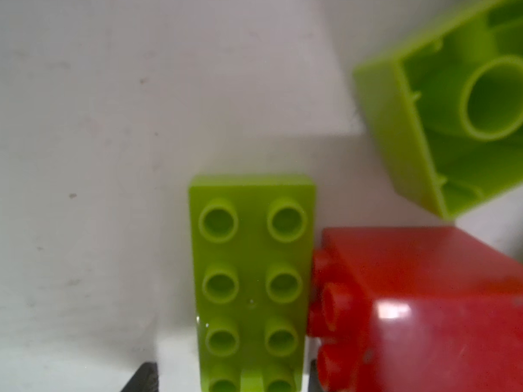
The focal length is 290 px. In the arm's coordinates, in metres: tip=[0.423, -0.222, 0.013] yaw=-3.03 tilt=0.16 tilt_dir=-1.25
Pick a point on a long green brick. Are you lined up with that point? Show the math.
Long green brick: pixel (252, 280)
Going straight down, the gripper lands at: (235, 381)
Offset right in the picture ≈ 0.004 m
Offset up in the picture ≈ 0.038 m
Picture right, in the arm's axes = (cos(yaw), sin(yaw)) = (cos(-3.03), sin(-3.03)) = (-0.994, -0.111)
Picture up, in the arm's axes = (-sin(yaw), cos(yaw)) = (0.111, -0.994)
Move = offset right * picture right + offset up * picture up = 0.004 * (-0.994, -0.111) + 0.038 * (0.111, -0.994) = (0.000, -0.038) m
New position = tip + move = (0.423, -0.222) + (0.000, -0.038) = (0.423, -0.260) m
Length of the move = sqrt(0.000^2 + (-0.038)^2) = 0.038 m
Lined up (within 0.02 m)? 0.038 >= 0.02, so no
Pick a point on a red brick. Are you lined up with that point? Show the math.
Red brick: pixel (446, 325)
Going straight down, the gripper lands at: (235, 381)
Offset right in the picture ≈ 0.042 m
Offset up in the picture ≈ 0.041 m
Picture right, in the arm's axes = (cos(yaw), sin(yaw)) = (cos(-3.03), sin(-3.03)) = (-0.994, -0.111)
Picture up, in the arm's axes = (-sin(yaw), cos(yaw)) = (0.111, -0.994)
Move = offset right * picture right + offset up * picture up = 0.042 * (-0.994, -0.111) + 0.041 * (0.111, -0.994) = (-0.037, -0.045) m
New position = tip + move = (0.423, -0.222) + (-0.037, -0.045) = (0.386, -0.267) m
Length of the move = sqrt((-0.037)^2 + (-0.045)^2) = 0.058 m
Lined up (within 0.02 m)? 0.058 >= 0.02, so no
